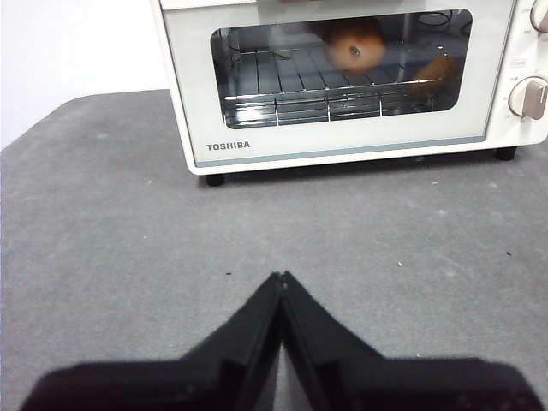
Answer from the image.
what's the forward distance to the oven at (360, 145) from the fingertips along the approach axis
Answer in millimetres.
approximately 277 mm
is the oven at (360, 145) left of the jaws
no
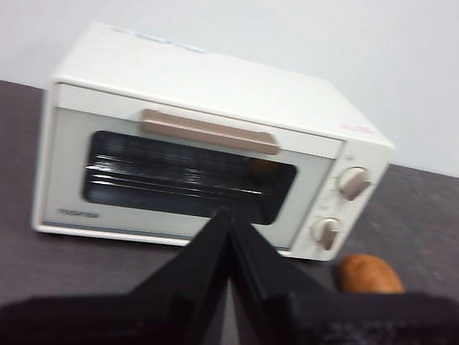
what's the forward distance to the oven from the fingertips along the approach axis
Answer in millimetres.
approximately 259 mm
is the potato left of the jaws
no
